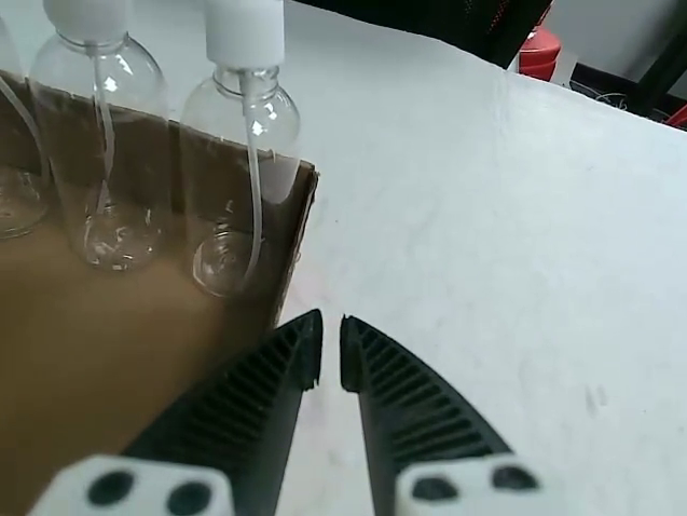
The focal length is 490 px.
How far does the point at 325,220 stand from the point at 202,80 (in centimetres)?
13.5

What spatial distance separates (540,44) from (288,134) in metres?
1.04

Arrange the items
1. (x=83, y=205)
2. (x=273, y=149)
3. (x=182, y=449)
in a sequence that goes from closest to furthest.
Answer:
1. (x=182, y=449)
2. (x=273, y=149)
3. (x=83, y=205)

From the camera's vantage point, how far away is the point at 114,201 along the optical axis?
0.680ft

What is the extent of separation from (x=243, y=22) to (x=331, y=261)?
0.14m

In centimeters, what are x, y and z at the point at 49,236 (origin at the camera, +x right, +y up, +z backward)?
(-13.5, 1.0, -22.4)

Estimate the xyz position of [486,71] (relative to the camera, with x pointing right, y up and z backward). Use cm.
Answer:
(11.7, 15.2, -40.1)

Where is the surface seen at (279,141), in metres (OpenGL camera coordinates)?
(-0.022, 0.040, -0.168)

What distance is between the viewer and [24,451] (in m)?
0.17

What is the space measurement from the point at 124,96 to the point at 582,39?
5.824ft

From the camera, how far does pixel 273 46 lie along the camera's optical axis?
0.14 metres

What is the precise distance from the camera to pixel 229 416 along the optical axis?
0.313 ft

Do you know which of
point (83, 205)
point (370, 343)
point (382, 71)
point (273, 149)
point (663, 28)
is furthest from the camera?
point (663, 28)

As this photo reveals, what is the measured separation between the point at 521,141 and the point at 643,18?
153.4cm

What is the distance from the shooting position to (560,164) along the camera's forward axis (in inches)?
13.75

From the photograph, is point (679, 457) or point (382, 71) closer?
point (679, 457)

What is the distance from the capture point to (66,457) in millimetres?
174

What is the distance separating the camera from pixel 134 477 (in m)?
0.07

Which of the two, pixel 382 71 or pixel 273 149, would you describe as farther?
pixel 382 71

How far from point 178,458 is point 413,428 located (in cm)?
4.2

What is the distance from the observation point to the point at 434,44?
408mm

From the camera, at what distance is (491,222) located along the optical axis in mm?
298

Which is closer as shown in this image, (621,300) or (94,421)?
(94,421)
